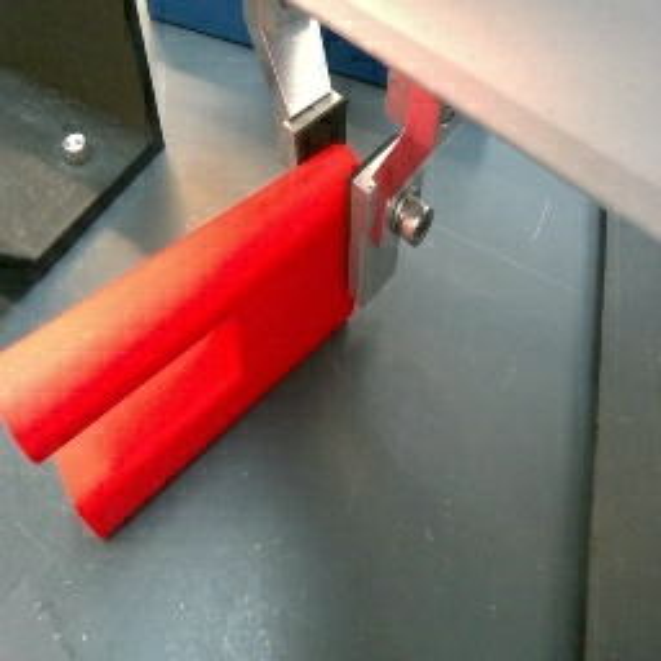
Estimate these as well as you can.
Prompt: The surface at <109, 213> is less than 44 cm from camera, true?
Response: yes

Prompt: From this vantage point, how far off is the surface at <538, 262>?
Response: ~18.4 cm

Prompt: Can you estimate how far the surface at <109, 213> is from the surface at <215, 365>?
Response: ~9.0 cm

